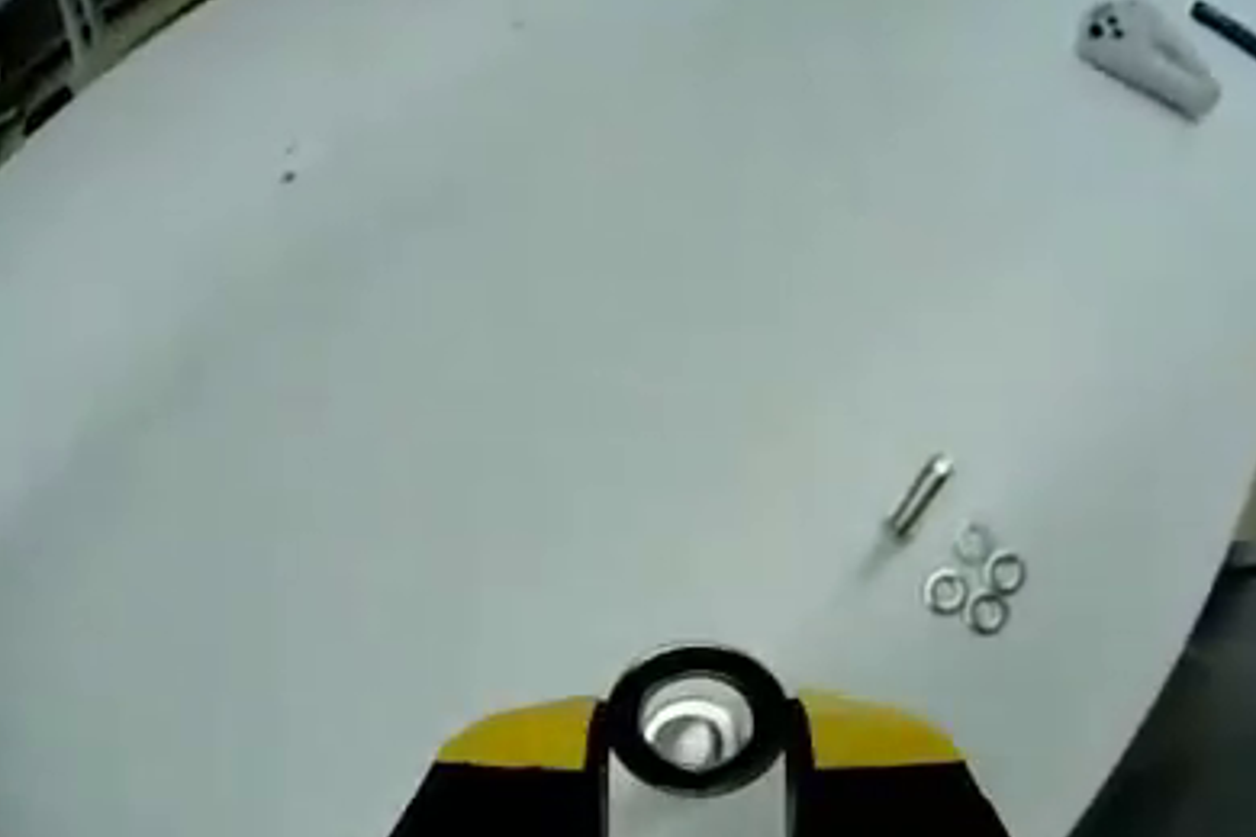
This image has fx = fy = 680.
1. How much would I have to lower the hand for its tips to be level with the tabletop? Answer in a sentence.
The tool tip's height over the tabletop is 13.9 cm.
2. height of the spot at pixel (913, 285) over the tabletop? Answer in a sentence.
Measured up from the tabletop, the spot at pixel (913, 285) is at 0.0 cm.
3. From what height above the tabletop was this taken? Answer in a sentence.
The camera is 27.2 cm above the tabletop.
